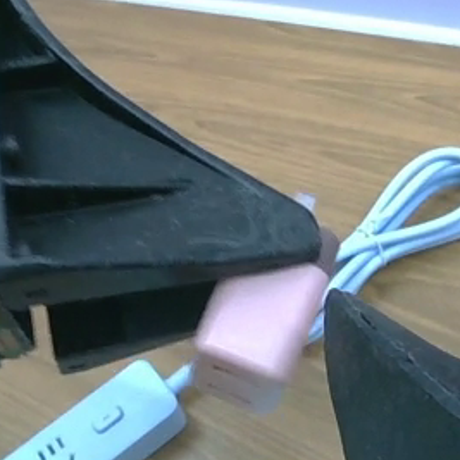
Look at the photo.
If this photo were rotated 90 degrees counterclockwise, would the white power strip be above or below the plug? below
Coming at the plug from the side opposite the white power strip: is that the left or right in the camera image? right
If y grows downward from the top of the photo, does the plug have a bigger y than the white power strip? no
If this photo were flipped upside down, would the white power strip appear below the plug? no
